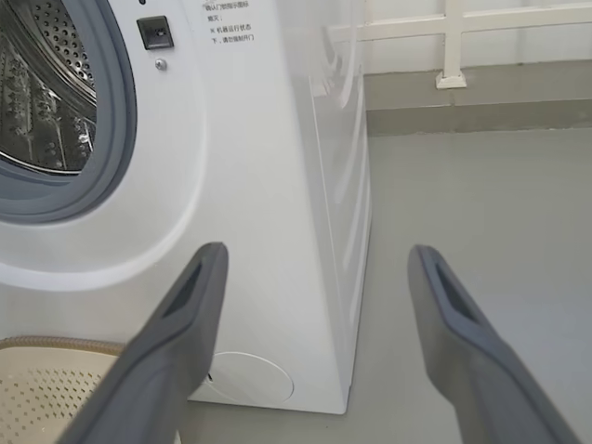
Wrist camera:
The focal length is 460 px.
The camera is separated from the spot at pixel (264, 404) by 54.3 centimetres.
In the depth comparison of the spot at pixel (413, 183) and the spot at pixel (531, 58), the closer one is the spot at pixel (413, 183).
The spot at pixel (263, 182) sits 34.5 centimetres from the camera.
